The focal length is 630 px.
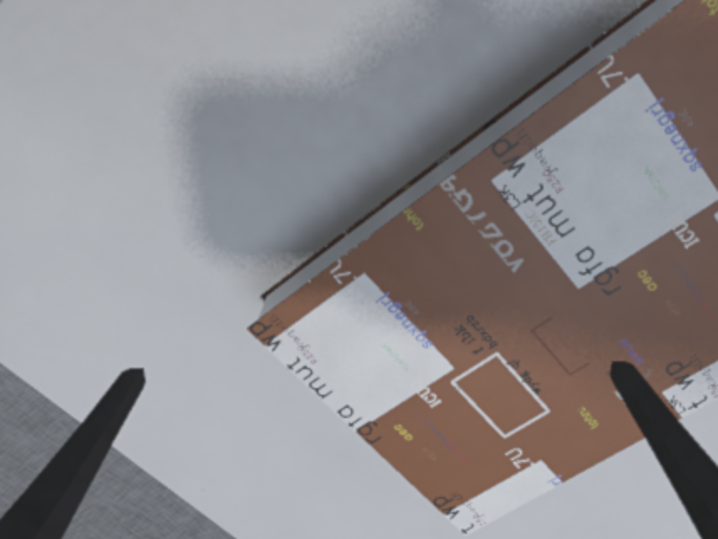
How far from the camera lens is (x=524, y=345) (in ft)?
0.663

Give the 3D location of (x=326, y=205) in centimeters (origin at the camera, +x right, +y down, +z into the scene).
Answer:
(-1.1, -2.1, 20.8)

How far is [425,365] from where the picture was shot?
0.208 m

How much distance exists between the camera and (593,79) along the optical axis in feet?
0.529

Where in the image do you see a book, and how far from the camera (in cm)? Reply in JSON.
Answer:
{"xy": [596, 256], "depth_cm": 18.6}

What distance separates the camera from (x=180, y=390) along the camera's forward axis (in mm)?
248

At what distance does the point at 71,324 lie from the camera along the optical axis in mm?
237

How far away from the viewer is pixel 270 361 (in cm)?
23.9

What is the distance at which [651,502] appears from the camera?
0.851 feet

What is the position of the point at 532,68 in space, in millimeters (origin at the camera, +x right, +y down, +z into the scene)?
(52, -60, 182)

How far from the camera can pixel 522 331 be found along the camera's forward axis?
20.0 centimetres
